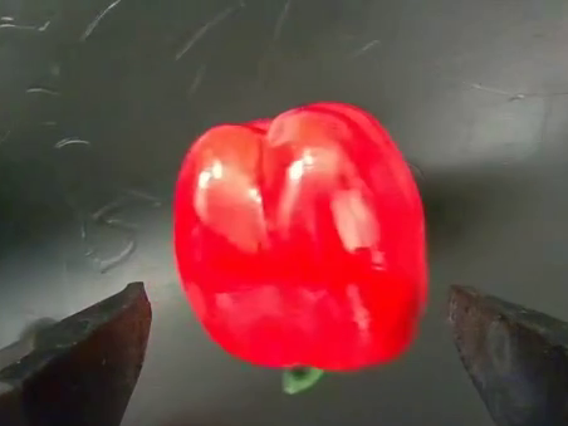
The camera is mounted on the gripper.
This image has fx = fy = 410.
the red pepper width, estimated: 7.1 centimetres.
